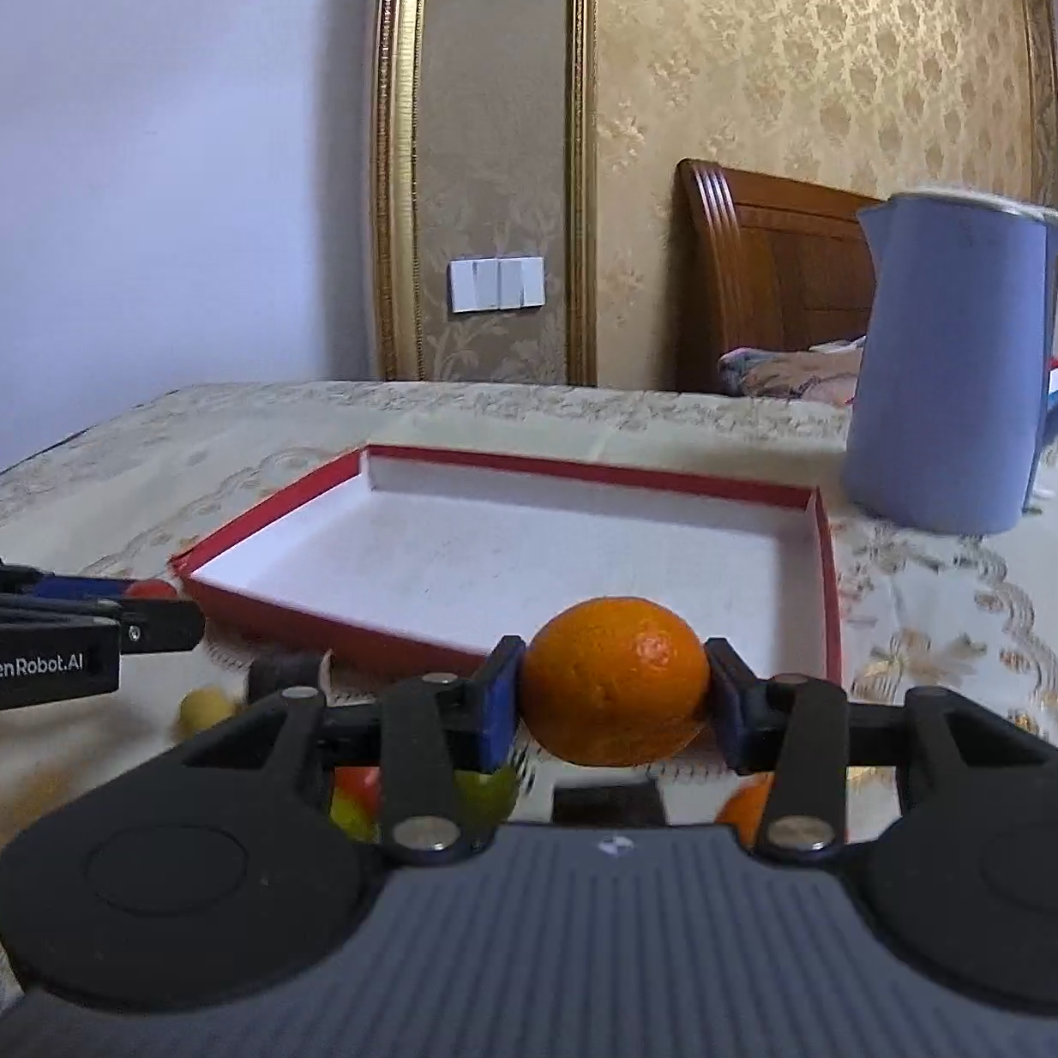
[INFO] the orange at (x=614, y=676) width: 1.4 inches
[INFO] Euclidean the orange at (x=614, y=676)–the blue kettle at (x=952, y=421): 14.1 inches
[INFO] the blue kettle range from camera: 14.9 inches
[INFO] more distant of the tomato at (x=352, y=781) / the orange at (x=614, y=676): The tomato
